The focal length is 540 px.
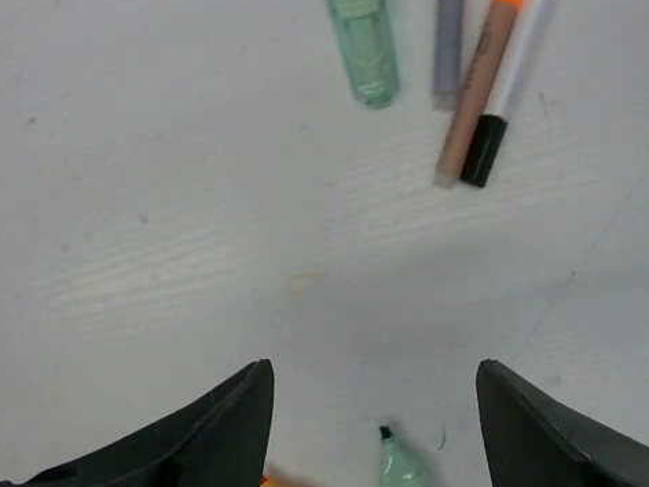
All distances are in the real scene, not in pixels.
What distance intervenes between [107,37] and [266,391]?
0.698 feet

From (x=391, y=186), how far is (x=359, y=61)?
0.058 metres

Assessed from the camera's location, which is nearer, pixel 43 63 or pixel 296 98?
pixel 296 98

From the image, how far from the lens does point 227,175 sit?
26.5 cm

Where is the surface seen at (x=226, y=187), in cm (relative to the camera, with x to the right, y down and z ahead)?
(-4.6, -2.6, 26.6)

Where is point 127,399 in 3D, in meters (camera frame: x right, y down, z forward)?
(-0.098, 0.078, 0.276)

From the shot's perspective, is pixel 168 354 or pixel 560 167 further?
pixel 168 354

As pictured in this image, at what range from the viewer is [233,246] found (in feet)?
0.869

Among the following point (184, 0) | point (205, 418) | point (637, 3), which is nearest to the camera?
point (205, 418)

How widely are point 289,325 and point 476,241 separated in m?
0.096

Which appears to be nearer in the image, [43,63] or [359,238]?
[359,238]

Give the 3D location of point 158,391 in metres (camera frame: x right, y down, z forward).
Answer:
(-0.082, 0.074, 0.273)

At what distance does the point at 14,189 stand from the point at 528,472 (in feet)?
0.918

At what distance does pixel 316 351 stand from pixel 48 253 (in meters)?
0.143

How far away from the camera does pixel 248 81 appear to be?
0.263 m

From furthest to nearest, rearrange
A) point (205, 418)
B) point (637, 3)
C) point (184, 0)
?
point (184, 0)
point (637, 3)
point (205, 418)

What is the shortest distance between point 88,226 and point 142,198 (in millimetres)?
31

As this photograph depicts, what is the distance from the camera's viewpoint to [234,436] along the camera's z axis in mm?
107

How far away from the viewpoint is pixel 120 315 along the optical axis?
0.905 feet

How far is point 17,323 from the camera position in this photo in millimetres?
286

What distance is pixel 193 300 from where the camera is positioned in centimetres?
26.9

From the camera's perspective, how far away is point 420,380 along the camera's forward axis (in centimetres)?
24.8

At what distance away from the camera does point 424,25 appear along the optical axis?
0.248 metres
